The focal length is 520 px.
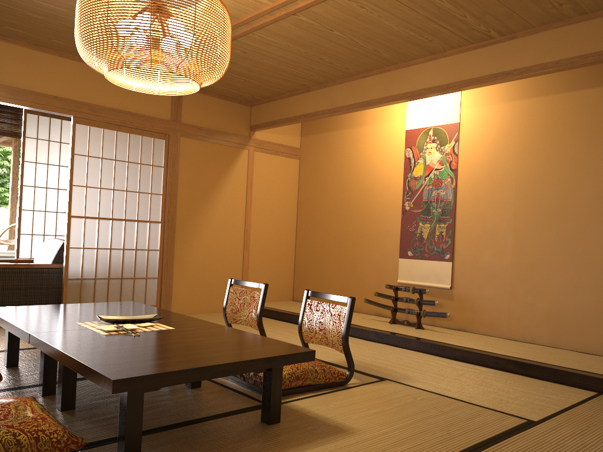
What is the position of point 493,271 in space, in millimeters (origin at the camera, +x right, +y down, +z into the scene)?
(1764, 324, 4805)

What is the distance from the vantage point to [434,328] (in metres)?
5.06

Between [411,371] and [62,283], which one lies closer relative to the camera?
[411,371]

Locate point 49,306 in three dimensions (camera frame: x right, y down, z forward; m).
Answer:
(-1.68, 0.47, 3.49)

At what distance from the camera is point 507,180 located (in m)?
4.74

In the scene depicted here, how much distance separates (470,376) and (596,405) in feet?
2.58

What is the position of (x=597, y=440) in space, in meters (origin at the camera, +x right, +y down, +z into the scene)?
(1.40, 0.97, 2.48)

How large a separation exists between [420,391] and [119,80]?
2520 mm

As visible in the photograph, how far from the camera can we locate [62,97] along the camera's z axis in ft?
15.7

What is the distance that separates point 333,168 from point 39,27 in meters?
3.41

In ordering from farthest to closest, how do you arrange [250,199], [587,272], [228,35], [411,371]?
[250,199] > [587,272] > [411,371] > [228,35]

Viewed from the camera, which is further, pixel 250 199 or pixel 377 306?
pixel 250 199

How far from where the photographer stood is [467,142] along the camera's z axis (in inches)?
199

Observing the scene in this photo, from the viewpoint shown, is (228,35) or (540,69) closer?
(228,35)

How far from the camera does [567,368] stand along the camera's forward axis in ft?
11.8

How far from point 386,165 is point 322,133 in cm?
114

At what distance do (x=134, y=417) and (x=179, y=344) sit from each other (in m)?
0.52

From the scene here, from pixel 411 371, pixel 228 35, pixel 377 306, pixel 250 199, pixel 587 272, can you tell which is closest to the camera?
pixel 228 35

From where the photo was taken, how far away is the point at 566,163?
437 centimetres

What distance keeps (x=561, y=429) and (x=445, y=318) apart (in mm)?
2530

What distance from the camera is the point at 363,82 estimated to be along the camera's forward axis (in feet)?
16.3

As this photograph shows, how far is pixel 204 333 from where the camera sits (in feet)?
9.11

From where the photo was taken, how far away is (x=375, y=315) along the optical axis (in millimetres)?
5795
